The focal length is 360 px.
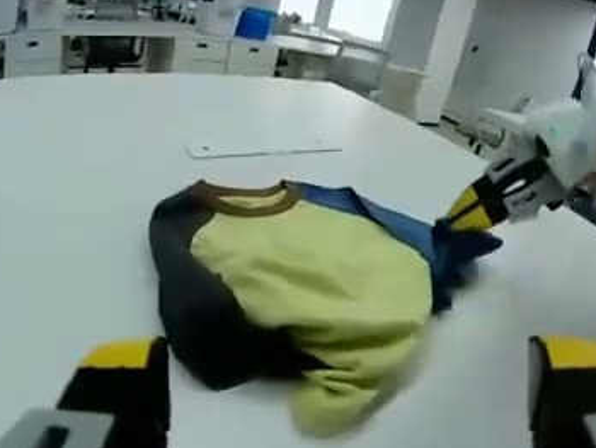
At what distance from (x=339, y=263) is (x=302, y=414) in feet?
0.480

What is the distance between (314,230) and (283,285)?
16.5 cm

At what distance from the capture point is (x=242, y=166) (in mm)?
541

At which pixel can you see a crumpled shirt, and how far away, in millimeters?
[297, 285], 272 millimeters

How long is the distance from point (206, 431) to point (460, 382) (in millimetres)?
205

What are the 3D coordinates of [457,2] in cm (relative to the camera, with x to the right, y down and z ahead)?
(197.1, -281.6, 361.5)

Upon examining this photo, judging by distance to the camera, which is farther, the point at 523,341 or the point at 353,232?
the point at 353,232

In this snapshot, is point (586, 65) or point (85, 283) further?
point (586, 65)

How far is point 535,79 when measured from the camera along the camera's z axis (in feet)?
12.696

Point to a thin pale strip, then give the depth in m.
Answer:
[261, 147], 0.614 m

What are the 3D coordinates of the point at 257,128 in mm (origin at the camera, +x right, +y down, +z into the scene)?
(-82, -188, 696)

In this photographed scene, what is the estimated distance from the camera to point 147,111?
2.192 feet

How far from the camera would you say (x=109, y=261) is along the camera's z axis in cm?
31.1

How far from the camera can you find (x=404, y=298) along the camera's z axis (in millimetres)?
312

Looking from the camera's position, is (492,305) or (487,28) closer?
(492,305)

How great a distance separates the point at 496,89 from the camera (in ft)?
14.313

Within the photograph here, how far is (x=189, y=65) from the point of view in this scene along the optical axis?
2207 millimetres

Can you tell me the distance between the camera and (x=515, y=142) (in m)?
0.317

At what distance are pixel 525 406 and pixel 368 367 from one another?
0.526ft
